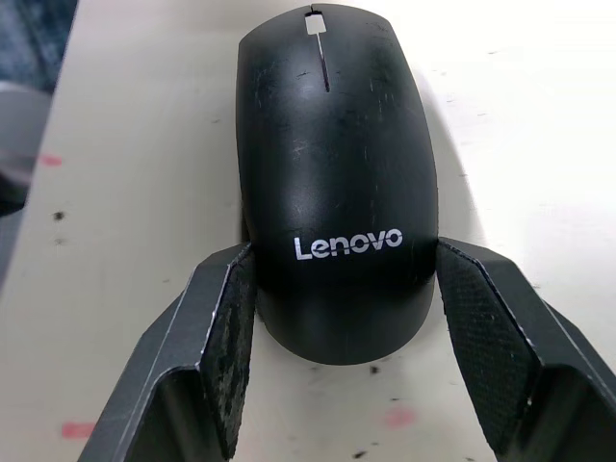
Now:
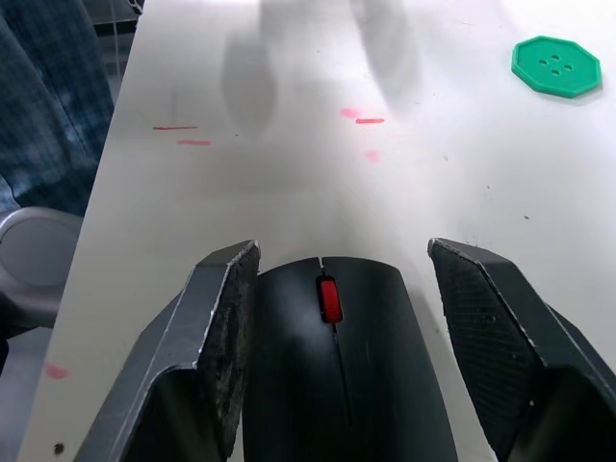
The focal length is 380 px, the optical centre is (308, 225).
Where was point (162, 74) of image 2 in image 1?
out of view
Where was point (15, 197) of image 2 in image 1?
out of view
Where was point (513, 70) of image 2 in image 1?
out of view
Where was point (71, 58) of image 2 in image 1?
out of view
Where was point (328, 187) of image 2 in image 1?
hidden
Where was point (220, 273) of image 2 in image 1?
on the gripper
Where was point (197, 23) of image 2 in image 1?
out of view
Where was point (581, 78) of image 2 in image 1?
out of view
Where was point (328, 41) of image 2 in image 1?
out of view
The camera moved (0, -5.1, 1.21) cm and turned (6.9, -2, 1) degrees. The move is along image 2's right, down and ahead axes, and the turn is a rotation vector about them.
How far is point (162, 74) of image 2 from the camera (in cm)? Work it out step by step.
Match in image 1: out of view, so can't triangulate
Depth by eye ≈ 22.2 cm
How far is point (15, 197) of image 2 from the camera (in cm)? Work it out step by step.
Match in image 1: out of view, so can't triangulate
Depth by eye ≈ 62.6 cm
